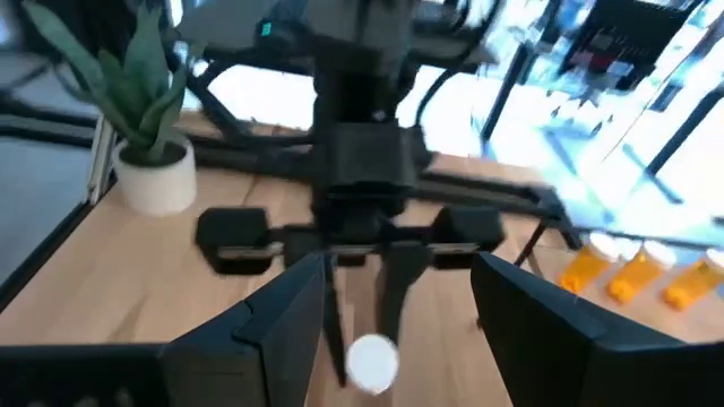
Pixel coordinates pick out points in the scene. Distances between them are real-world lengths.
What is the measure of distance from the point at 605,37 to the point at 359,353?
2.275 meters

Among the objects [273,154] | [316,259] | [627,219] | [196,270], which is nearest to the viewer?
[316,259]

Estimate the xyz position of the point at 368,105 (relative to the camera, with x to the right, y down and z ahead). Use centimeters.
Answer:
(-0.1, -6.4, 23.7)

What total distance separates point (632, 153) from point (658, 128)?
25.4cm

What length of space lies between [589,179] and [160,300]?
9.071ft

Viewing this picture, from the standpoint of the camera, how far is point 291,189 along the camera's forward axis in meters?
0.590

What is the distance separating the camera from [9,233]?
438 mm

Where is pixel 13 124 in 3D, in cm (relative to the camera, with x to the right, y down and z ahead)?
(-54.7, -12.3, 55.7)

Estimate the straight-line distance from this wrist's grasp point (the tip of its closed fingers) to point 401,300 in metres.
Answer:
0.115

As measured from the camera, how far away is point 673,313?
1.114ft

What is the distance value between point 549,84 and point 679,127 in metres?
0.946

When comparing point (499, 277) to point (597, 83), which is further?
point (597, 83)

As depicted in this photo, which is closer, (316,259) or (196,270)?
(316,259)

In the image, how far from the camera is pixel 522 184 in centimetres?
70.3

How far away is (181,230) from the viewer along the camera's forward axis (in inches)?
19.19

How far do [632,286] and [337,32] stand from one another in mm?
332

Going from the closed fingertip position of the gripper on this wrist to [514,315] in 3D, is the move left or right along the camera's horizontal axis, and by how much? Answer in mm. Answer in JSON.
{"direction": "right", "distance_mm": 22}

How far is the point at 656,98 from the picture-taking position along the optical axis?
2727 millimetres

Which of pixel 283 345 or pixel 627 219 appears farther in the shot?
pixel 627 219

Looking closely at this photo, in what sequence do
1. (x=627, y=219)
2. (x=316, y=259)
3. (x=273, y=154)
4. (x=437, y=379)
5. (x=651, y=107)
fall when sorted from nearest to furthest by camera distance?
1. (x=316, y=259)
2. (x=437, y=379)
3. (x=273, y=154)
4. (x=627, y=219)
5. (x=651, y=107)

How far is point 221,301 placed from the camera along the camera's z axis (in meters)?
0.421

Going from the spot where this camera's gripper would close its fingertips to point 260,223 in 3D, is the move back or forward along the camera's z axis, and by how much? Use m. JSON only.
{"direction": "forward", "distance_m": 0.095}

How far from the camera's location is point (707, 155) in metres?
2.648

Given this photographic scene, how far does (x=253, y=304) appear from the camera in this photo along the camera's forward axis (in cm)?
7.2

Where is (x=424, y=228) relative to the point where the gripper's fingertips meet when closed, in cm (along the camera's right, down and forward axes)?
(2.7, -0.3, 13.5)

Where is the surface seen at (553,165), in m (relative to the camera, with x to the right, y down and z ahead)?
(1.294, -0.275, 2.555)

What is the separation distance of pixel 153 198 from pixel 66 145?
0.739ft
